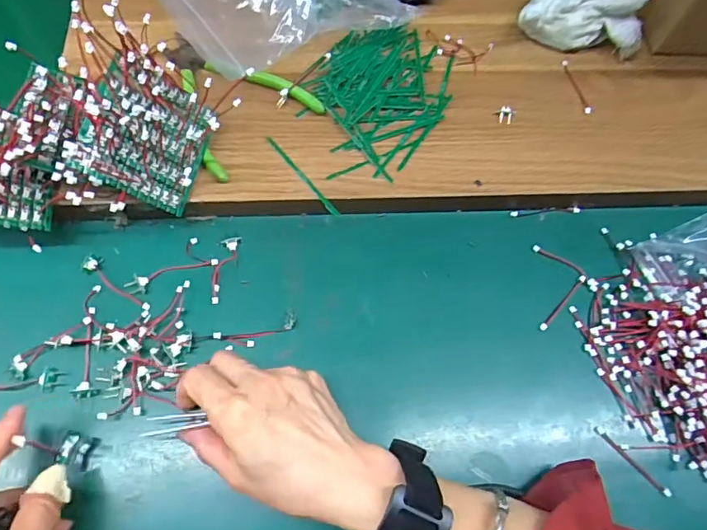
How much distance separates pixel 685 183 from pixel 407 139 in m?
0.236

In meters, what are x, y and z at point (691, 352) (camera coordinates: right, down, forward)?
(0.238, 0.061, 0.372)

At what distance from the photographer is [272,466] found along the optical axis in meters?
0.282

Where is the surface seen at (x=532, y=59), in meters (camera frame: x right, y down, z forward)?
(0.158, -0.182, 0.452)

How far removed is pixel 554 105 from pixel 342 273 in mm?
231

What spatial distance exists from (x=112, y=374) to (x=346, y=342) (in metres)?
0.162

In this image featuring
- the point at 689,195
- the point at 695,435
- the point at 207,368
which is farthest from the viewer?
the point at 689,195

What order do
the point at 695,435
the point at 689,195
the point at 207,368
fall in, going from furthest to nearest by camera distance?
1. the point at 689,195
2. the point at 695,435
3. the point at 207,368

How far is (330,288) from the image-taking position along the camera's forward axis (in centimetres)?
38.6

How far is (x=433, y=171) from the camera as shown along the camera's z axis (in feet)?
1.324

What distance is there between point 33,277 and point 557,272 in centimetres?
39.3

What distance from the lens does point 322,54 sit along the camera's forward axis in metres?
0.432

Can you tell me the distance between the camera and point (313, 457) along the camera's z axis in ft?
0.954

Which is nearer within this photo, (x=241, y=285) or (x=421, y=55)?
(x=241, y=285)

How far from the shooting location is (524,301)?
0.398 metres

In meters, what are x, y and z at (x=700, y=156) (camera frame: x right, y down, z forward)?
(0.294, -0.092, 0.440)

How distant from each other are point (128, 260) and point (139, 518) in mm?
174

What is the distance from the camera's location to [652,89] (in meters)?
0.449

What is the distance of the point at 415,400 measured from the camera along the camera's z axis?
373 millimetres

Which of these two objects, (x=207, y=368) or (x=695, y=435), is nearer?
(x=207, y=368)

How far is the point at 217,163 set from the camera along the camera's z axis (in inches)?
14.88

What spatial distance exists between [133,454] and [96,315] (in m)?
0.100
